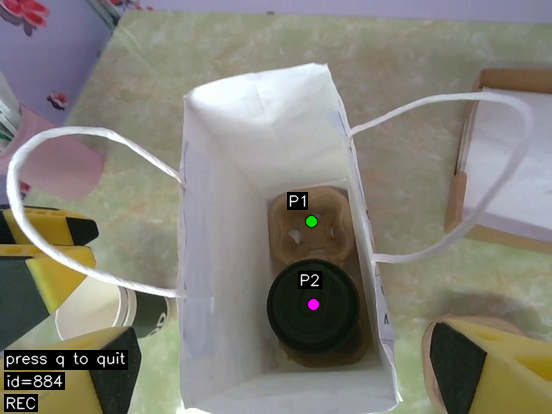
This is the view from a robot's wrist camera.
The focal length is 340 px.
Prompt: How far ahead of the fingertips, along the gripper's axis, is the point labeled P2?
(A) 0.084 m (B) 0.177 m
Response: B

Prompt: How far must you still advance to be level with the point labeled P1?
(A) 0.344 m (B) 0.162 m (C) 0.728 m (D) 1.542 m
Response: A

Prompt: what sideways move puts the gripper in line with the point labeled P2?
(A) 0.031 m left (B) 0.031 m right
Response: B

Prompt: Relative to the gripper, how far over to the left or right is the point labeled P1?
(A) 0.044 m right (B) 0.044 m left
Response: A

